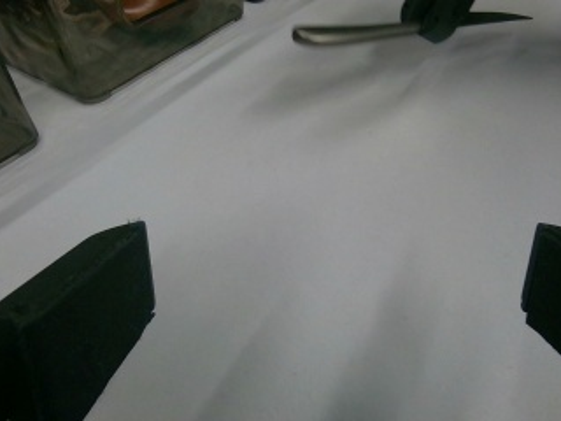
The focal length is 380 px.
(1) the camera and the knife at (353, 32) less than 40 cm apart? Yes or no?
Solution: Yes
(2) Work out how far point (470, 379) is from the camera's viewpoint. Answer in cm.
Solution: 13.2
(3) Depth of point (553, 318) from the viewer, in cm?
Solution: 7.0
